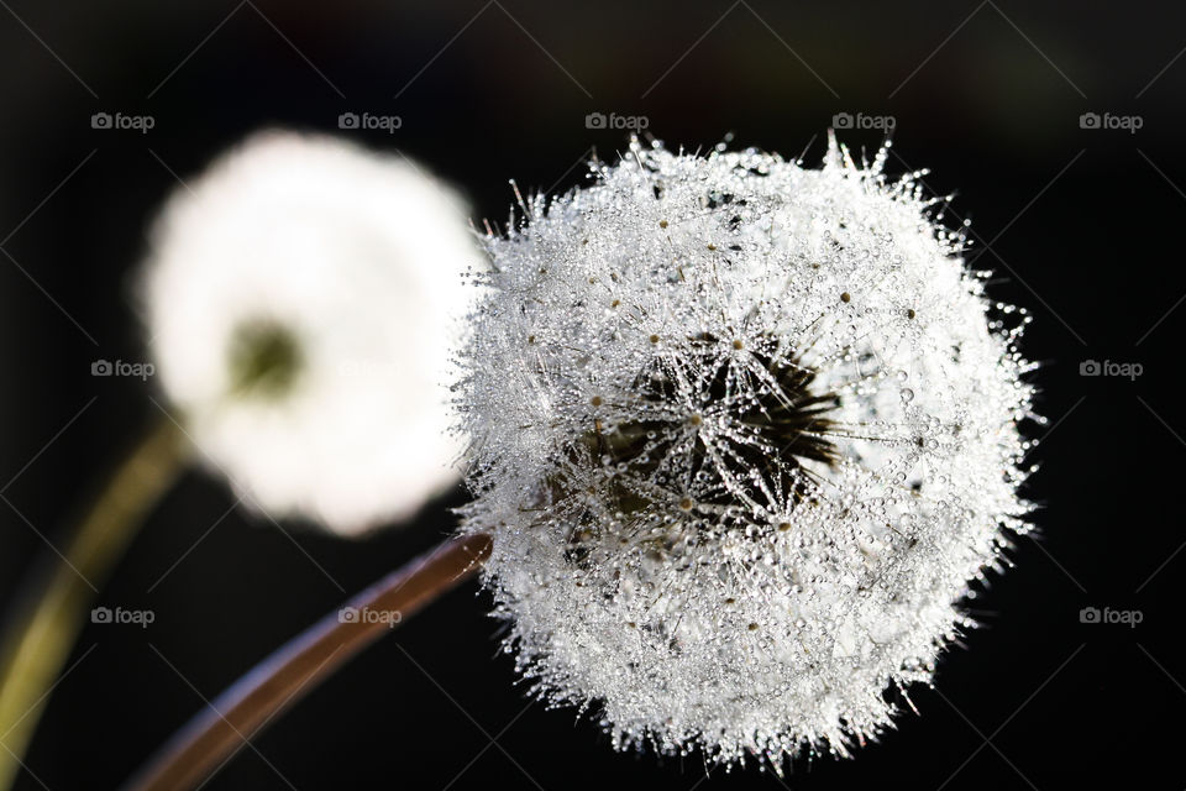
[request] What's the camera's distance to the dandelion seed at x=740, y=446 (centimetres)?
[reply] 11.2
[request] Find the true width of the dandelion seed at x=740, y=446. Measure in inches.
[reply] 1.7
